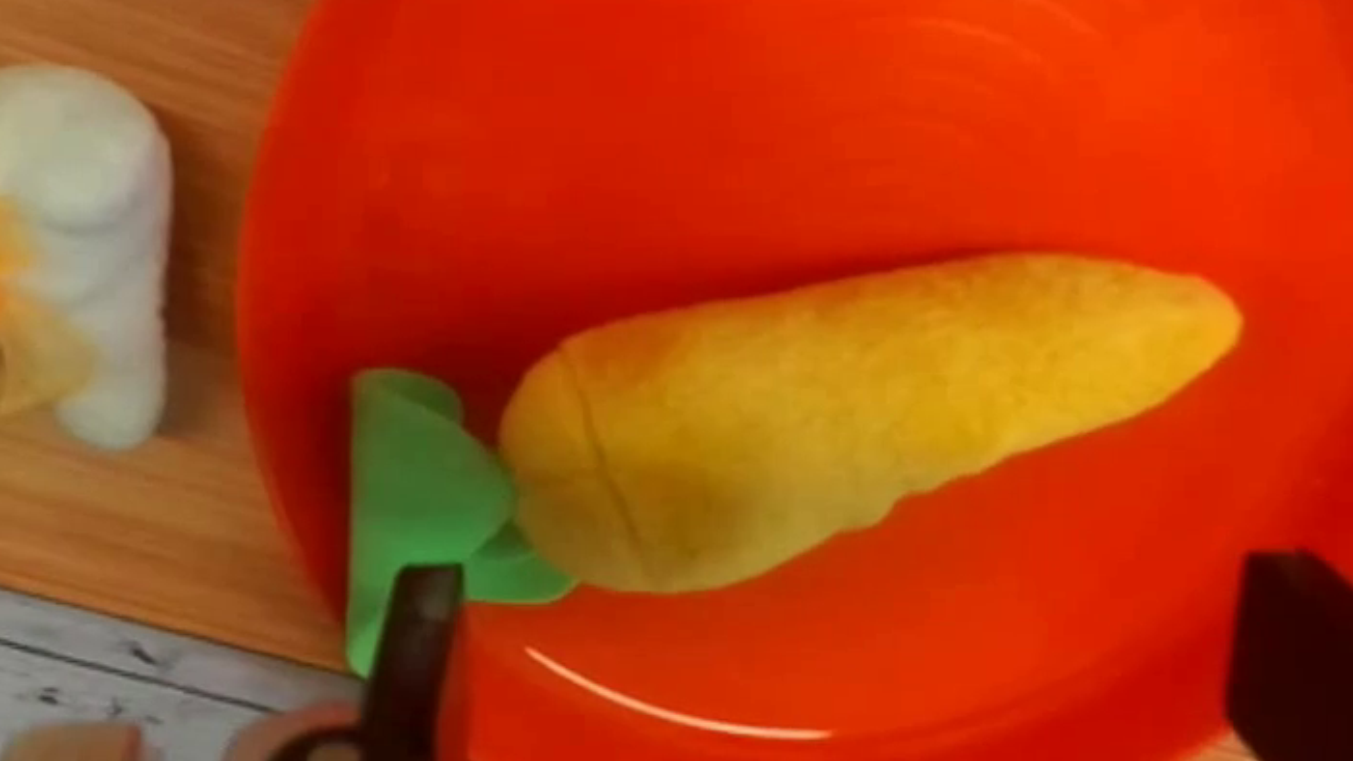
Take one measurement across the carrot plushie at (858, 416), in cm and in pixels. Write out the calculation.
Real size: about 13.1 cm
Endpoints: (356, 514), (1233, 344)
Size in the image = sqrt((1233 - 356)^2 + (514 - 344)^2) = 893 px
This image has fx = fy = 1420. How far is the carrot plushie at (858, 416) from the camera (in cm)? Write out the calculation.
Distance = focal length * real size / size in the image = 1420 * 13.1 / 893 = 20.8 cm
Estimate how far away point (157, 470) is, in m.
0.225
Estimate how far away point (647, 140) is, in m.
0.206
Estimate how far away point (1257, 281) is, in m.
0.218
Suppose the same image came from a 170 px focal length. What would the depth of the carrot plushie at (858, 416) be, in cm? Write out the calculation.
Distance = focal length * real size / size in the image = 170 * 13.1 / 893 = 2.5 cm
